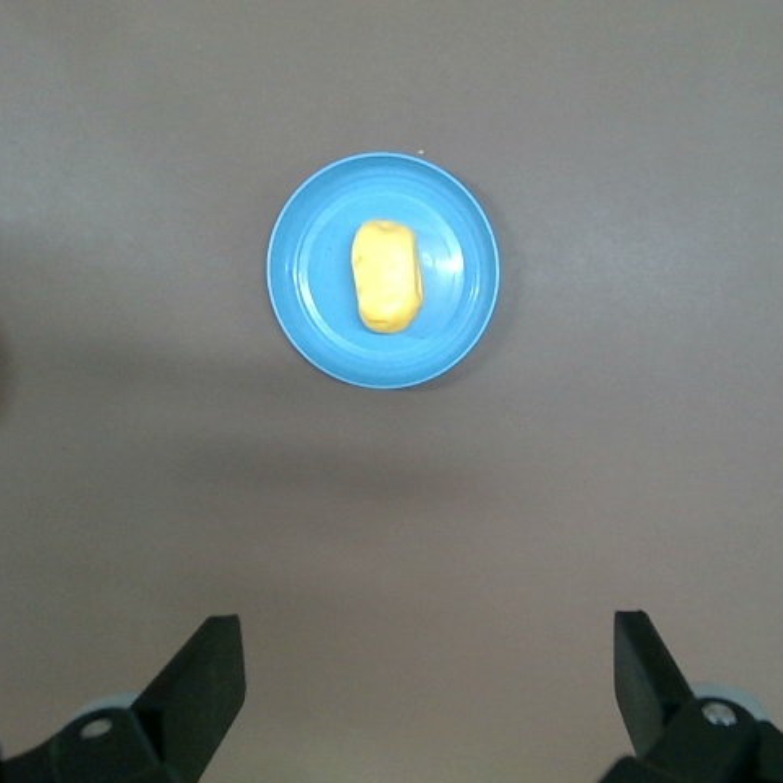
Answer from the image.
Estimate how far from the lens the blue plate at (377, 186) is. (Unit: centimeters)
approximately 53.8 centimeters
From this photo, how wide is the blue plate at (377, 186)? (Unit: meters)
approximately 0.196 meters
